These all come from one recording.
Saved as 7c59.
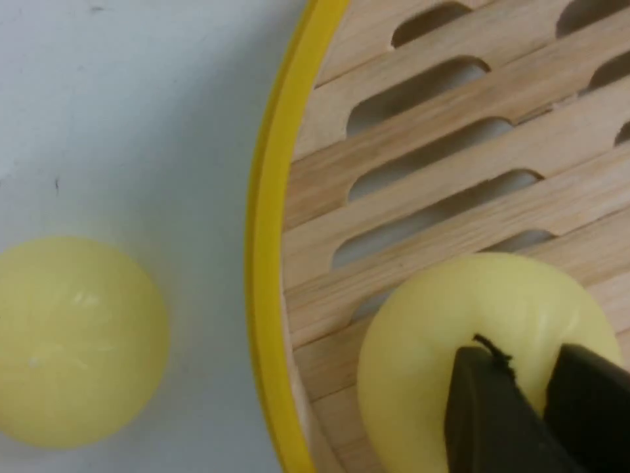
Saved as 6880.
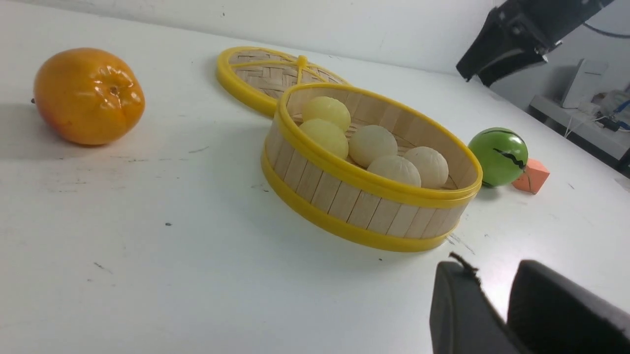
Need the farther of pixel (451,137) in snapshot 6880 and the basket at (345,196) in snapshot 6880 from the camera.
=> pixel (451,137) in snapshot 6880
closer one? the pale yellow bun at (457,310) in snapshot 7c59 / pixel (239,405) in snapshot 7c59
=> the pale yellow bun at (457,310) in snapshot 7c59
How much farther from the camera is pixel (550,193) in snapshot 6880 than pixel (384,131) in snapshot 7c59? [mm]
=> 509 millimeters
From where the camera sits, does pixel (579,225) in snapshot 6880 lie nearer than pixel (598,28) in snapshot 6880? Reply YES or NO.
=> YES
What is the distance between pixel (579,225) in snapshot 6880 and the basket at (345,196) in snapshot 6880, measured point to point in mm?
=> 385 millimeters
